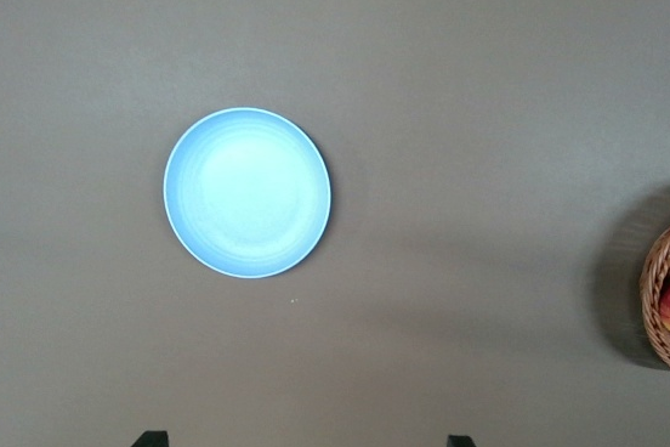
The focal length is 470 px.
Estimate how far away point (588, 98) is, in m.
0.55
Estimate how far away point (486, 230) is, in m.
0.59
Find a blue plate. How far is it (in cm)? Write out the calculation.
Location: (245, 179)
Edges: (247, 108), (247, 277)
Span in pixels = 277 - 108 = 169 px
Physical span ≈ 20.1 cm
Distance from the camera = focal length × physical span / span in pixels = 470 × 20.1 / 169 = 55.9 cm
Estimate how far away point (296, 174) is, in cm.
57.0
